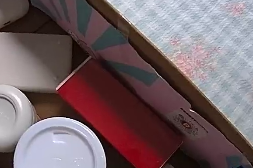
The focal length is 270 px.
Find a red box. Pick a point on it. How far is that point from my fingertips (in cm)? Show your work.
Where the fingertips would meet: pixel (116, 165), depth ≈ 12.9 cm
Red box: pixel (118, 121), depth ≈ 20.7 cm
Forward = object depth - fingertip depth = 20.7 - 12.9 = 7.8 cm
Right of the fingertips ≈ 0.2 cm
Down from the fingertips ≈ -1.4 cm
Distance = √(forward² + right² + down²) = √(7.8² + 0.2² + (-1.4)²) = 7.9 cm
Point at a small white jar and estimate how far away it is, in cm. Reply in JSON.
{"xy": [0, 118], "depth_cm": 19.7}
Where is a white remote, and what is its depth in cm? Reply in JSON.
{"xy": [0, 59], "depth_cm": 23.5}
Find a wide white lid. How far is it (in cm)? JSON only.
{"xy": [59, 164], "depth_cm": 18.5}
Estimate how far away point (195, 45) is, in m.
0.272
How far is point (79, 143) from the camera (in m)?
0.189
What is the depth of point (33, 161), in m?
0.185
